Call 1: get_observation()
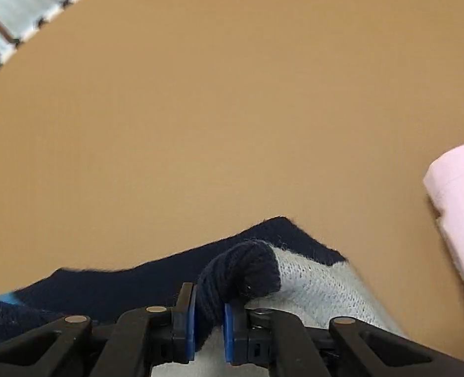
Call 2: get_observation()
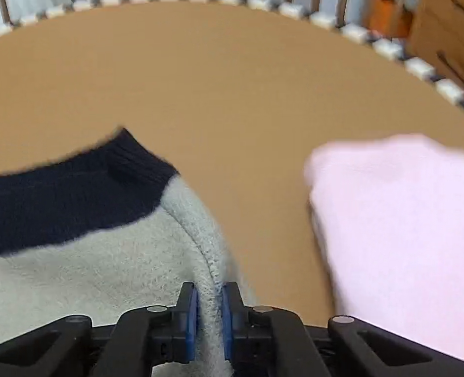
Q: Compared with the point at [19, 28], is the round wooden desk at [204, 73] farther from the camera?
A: no
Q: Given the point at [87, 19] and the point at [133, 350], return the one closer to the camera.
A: the point at [133, 350]
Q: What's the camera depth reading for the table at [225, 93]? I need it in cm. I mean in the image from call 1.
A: 28.2 cm
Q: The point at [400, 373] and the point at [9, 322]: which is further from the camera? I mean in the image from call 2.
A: the point at [9, 322]
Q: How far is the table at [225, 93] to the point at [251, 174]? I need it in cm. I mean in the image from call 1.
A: 7.5 cm
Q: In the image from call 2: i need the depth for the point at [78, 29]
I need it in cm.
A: 41.0 cm
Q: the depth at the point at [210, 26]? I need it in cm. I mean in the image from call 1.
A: 31.5 cm
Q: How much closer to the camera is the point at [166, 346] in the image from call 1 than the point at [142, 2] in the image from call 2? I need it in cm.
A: 36.6 cm
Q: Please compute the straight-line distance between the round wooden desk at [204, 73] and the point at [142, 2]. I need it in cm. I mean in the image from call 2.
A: 22.6 cm
